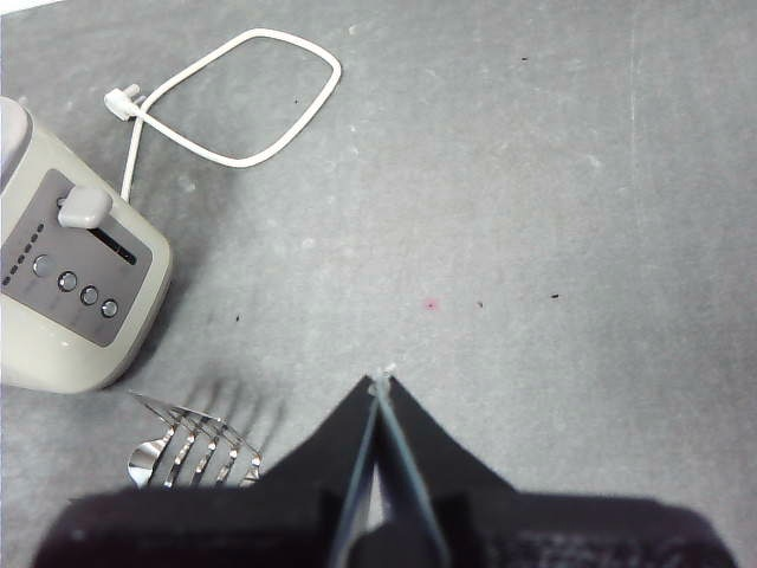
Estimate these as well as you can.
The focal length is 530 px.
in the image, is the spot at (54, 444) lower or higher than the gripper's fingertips Lower
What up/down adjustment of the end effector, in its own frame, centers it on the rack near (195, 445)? 17.8 cm down
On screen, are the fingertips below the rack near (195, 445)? No
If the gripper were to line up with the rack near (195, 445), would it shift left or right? Left
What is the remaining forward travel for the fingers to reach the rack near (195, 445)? 20.4 cm
